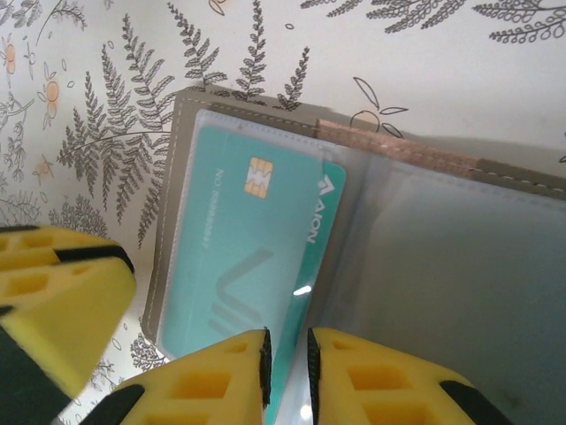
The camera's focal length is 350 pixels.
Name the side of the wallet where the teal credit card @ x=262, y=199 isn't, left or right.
Right.

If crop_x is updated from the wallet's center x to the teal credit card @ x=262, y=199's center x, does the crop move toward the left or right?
Left.

